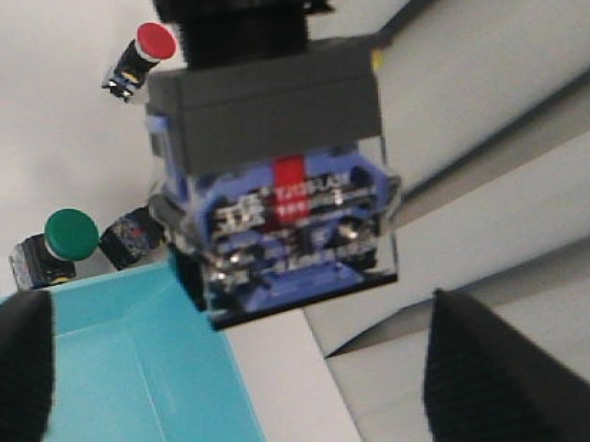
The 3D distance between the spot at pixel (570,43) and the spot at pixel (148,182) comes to 36 cm.
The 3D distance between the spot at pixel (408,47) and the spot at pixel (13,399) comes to 51 cm.
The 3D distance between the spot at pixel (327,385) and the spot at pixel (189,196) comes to 52 cm.
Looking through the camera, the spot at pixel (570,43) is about 45 cm away.
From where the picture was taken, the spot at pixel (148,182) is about 63 cm away.
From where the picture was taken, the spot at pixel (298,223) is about 18 cm away.
